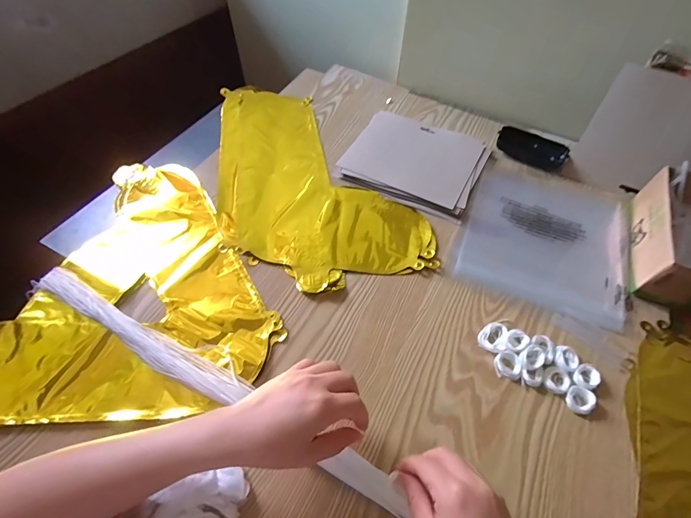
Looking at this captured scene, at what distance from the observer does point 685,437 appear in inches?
14.02

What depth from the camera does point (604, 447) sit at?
35.3 cm

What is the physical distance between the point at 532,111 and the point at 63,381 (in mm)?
820

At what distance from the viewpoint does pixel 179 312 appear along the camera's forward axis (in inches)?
16.38

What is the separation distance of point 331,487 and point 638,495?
0.930ft

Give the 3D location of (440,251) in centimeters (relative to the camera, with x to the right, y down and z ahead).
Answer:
(12.9, -1.1, 48.4)

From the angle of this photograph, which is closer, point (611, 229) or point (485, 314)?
point (485, 314)

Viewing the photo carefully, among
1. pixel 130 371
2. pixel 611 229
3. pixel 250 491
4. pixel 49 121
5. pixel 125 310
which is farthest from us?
pixel 49 121

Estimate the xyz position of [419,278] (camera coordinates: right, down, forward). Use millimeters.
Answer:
(96, 25, 459)

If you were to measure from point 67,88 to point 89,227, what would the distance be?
476 mm

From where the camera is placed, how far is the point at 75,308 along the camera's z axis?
1.343ft

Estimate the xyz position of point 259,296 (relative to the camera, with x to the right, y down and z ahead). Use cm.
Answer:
(-10.4, 4.6, 43.4)

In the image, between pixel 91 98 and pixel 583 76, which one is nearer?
pixel 583 76

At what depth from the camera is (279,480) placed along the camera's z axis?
12.99 inches

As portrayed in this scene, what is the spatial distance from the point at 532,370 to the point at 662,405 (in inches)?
5.43

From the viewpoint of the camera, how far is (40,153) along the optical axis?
822mm

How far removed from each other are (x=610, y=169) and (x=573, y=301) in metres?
0.26

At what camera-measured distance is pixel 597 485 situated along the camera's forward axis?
333mm

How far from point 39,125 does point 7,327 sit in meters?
0.62

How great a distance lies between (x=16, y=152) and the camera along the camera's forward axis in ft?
2.52

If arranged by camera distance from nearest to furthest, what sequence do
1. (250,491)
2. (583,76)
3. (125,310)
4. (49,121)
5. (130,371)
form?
(250,491) → (130,371) → (125,310) → (583,76) → (49,121)

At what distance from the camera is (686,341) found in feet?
1.38

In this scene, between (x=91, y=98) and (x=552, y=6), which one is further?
(x=91, y=98)
